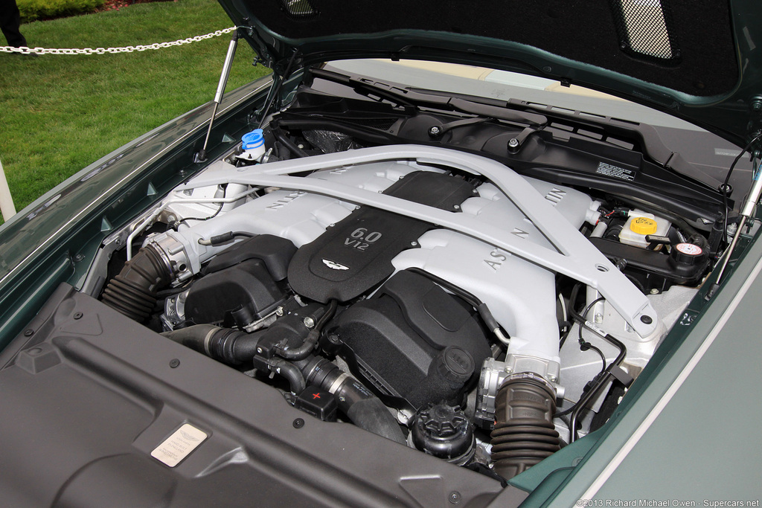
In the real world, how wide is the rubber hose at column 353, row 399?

6 cm

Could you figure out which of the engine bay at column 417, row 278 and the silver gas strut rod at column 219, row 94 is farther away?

The silver gas strut rod

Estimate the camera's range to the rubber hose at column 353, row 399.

133 cm

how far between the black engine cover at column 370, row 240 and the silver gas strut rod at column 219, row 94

70 cm

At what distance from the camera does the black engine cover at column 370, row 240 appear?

156 cm

